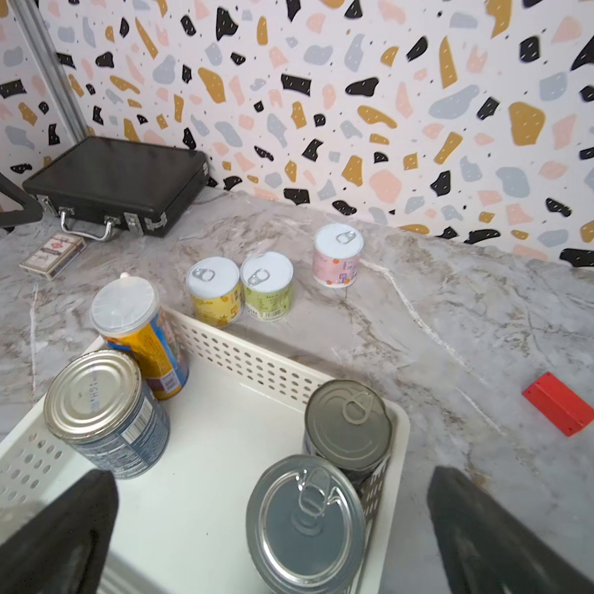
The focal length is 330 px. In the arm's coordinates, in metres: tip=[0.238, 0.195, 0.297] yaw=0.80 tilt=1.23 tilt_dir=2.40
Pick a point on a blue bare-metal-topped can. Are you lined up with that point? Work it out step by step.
Blue bare-metal-topped can: at (305, 525)
Where the gripper would land, going straight down: (292, 572)
Gap right in the image ≈ 0.010 m
Gap up in the image ≈ 0.025 m
Image right, in the arm's axes = (cos(yaw), sin(yaw)) = (cos(0.80), sin(0.80)) = (0.697, 0.717)
Image up, in the arm's axes = (-sin(yaw), cos(yaw)) = (-0.717, 0.697)
Move = gap right · image right + gap up · image up = 0.010 · (0.697, 0.717) + 0.025 · (-0.717, 0.697) = (-0.011, 0.025) m
Goal = tip + move = (0.238, 0.195) + (-0.011, 0.025) = (0.227, 0.220) m
Length of the move = √((-0.011)² + 0.025²) = 0.027 m
Lined up (within 0.02 m)? 0.027 ≥ 0.02, so no
